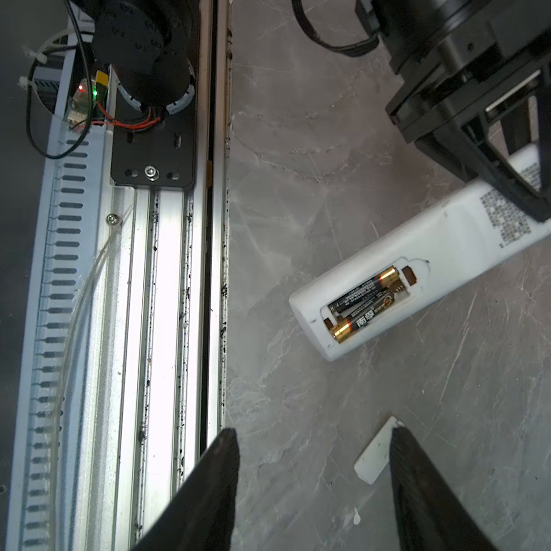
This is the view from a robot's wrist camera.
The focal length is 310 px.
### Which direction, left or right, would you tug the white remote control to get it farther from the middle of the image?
right

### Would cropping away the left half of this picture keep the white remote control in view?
yes

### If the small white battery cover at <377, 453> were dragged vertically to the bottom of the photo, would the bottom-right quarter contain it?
yes

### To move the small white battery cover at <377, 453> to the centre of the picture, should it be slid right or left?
left

